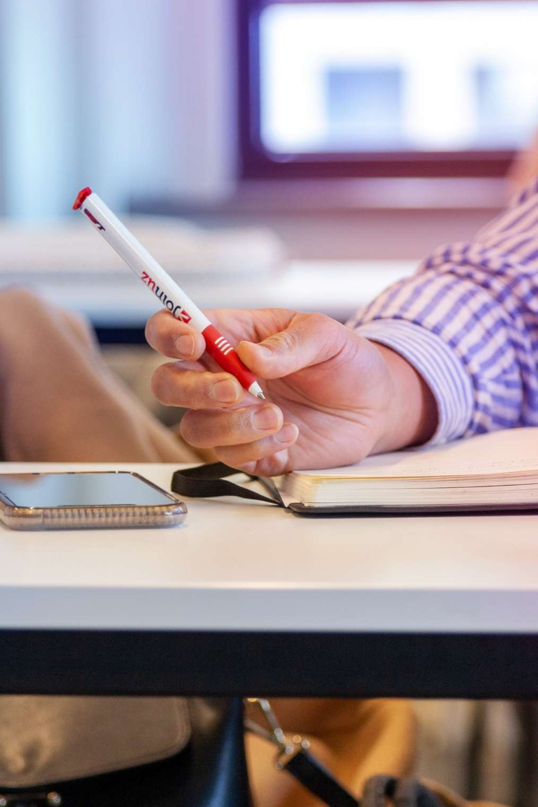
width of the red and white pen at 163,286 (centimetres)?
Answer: It's about 1.1 centimetres across.
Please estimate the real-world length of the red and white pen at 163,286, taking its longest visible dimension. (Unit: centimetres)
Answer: Estimated 13.0 centimetres.
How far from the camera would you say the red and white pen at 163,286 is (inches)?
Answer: 26.3 inches or so.
